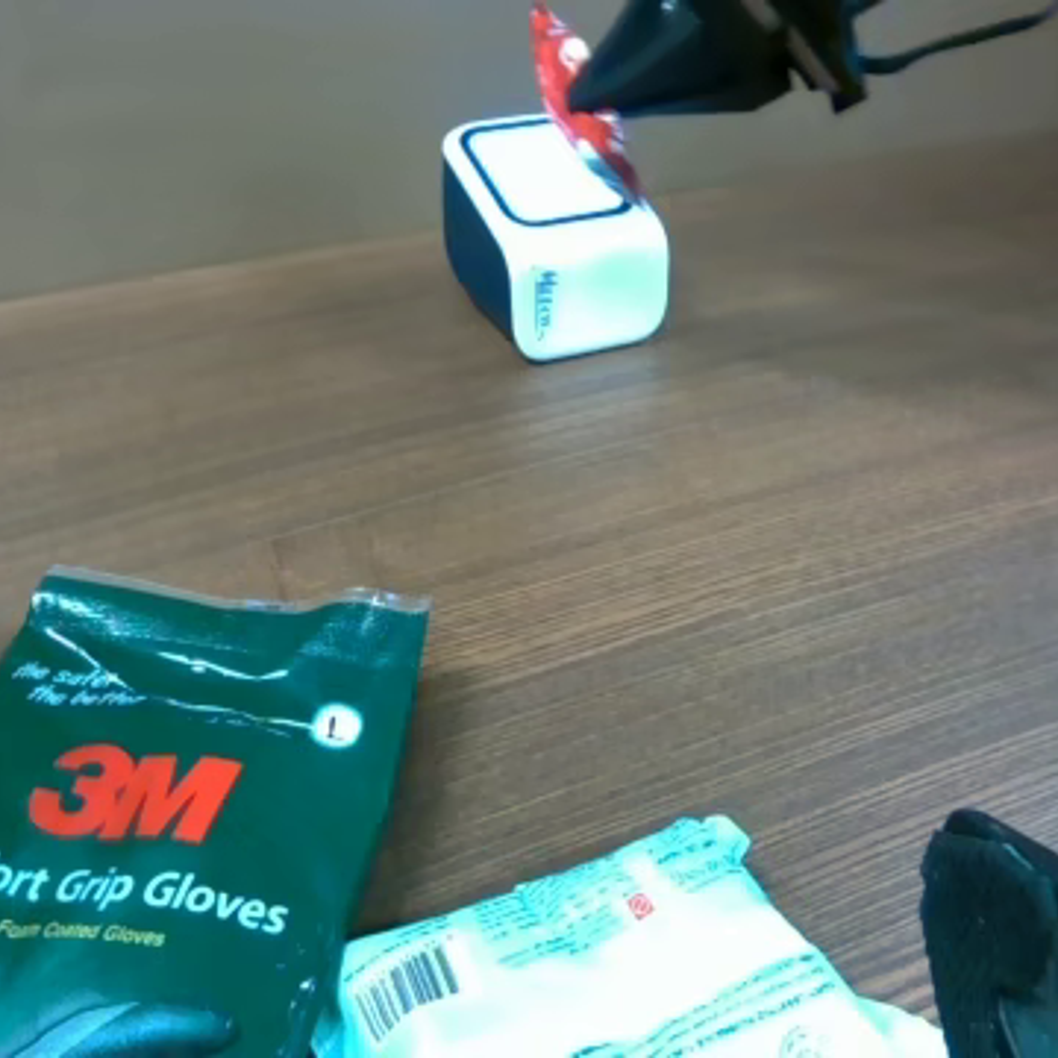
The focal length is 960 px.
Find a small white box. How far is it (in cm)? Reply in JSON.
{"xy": [556, 248], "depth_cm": 45.9}
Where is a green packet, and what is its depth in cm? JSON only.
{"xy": [151, 794], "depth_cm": 26.1}
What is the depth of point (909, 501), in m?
0.390
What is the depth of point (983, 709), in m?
0.304
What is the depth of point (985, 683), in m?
0.312
